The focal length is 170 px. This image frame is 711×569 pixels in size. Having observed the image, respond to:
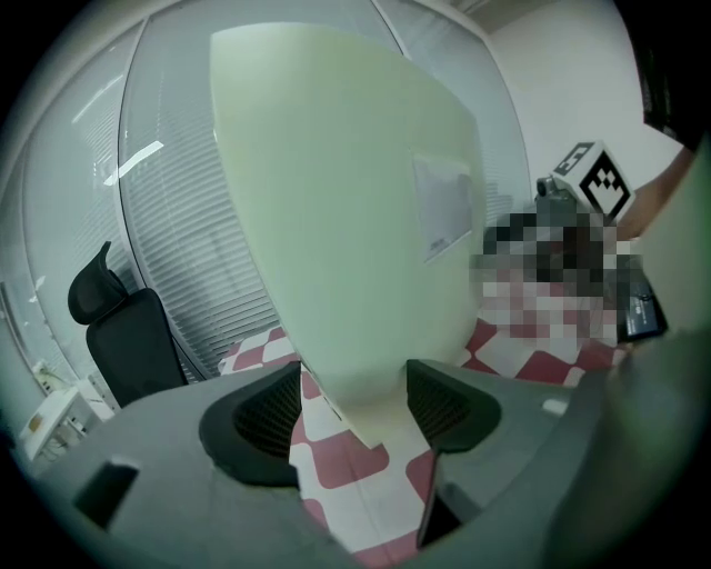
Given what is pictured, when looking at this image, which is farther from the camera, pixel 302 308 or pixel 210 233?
pixel 210 233

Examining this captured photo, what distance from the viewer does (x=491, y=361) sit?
20.3 centimetres

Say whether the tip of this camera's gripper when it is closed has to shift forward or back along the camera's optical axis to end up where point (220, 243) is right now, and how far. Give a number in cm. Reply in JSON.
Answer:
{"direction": "forward", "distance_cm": 27.8}

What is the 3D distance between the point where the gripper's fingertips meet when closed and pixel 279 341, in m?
0.364

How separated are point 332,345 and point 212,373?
2.410ft

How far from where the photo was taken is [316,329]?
0.066 metres

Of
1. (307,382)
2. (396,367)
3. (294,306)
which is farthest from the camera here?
(307,382)

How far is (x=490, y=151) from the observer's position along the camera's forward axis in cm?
61.2

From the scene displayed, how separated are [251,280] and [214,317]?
180 mm

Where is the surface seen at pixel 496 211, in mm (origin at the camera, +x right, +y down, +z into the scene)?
(761, -386, 723)

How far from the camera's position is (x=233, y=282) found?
16.89 inches

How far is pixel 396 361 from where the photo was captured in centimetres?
9.1

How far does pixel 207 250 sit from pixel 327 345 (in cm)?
52.6

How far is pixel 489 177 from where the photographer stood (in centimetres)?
64.7

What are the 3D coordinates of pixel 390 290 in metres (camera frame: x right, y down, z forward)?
(0.016, 0.004, 0.080)

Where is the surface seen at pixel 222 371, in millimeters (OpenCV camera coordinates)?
(-328, 220, 316)

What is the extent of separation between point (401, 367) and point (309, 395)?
0.221 m

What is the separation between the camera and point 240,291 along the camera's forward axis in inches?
17.43

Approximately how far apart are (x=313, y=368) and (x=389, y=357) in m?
0.041

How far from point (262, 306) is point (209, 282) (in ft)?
0.583

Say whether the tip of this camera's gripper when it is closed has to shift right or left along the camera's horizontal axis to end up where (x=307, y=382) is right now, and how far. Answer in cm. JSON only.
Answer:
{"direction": "left", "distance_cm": 9.5}

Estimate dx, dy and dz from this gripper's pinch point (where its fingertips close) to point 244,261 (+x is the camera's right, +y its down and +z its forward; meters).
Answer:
(-0.329, -0.112, 0.316)

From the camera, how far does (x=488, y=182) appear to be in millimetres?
653

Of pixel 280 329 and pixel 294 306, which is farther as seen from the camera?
pixel 280 329

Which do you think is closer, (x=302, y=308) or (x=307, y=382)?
(x=302, y=308)

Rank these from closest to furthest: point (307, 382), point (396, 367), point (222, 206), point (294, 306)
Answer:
1. point (294, 306)
2. point (396, 367)
3. point (307, 382)
4. point (222, 206)

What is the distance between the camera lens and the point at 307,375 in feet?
0.910
